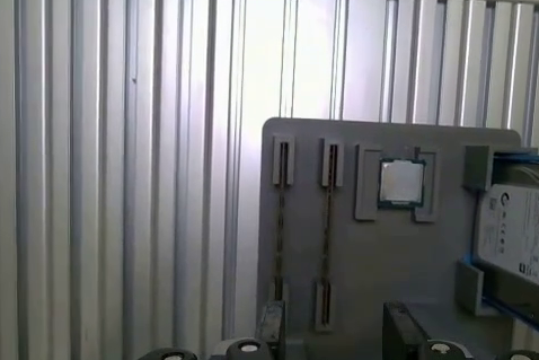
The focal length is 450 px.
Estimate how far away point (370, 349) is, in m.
0.36
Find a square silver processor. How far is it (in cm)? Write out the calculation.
Position in the image: (403, 174)
Edge pixels: (400, 206), (402, 159)
Apparent size = √((402 - 400)² + (206 - 159)²) = 47 px
Actual size ≈ 3.6 cm
Depth = focal length · actual size / apparent size = 450 · 3.6 / 47 = 34.5 cm
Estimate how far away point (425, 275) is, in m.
0.36
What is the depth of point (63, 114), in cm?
33.4
